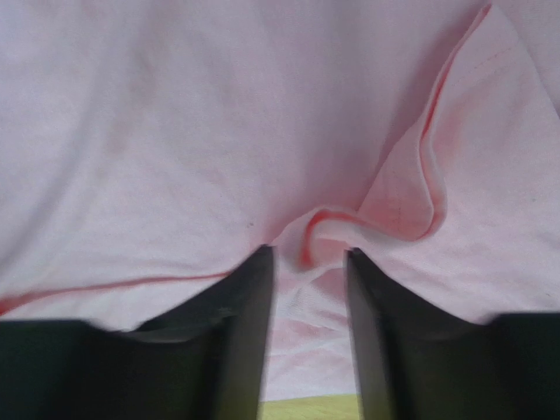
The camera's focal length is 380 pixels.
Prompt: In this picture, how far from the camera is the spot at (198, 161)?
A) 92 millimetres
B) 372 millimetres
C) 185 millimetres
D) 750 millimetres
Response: C

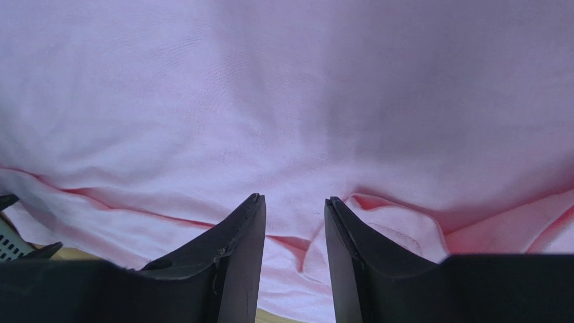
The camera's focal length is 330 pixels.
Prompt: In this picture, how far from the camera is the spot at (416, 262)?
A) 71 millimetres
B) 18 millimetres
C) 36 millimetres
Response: A

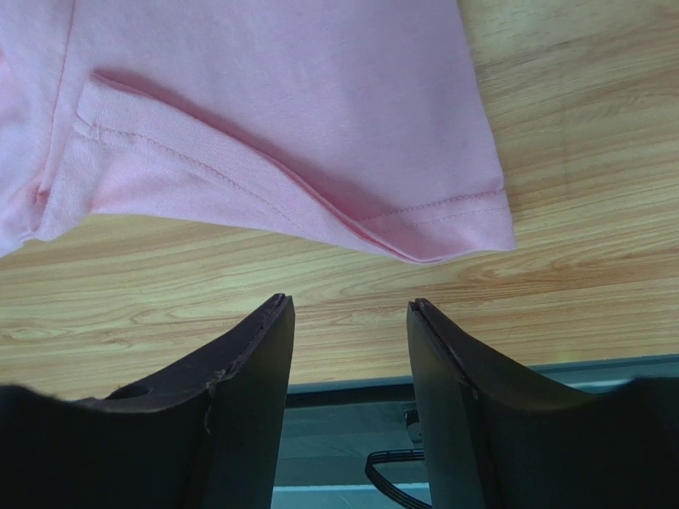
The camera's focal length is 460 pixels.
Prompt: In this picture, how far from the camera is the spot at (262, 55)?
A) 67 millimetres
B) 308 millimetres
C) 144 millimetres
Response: C

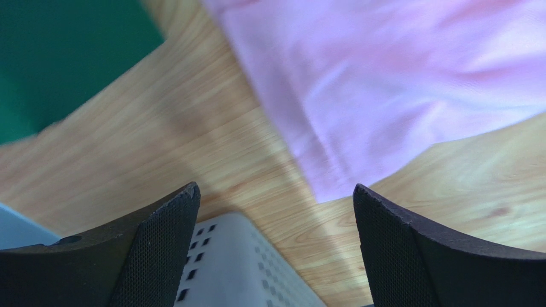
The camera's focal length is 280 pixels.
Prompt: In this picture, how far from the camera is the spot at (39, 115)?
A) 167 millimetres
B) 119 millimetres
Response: A

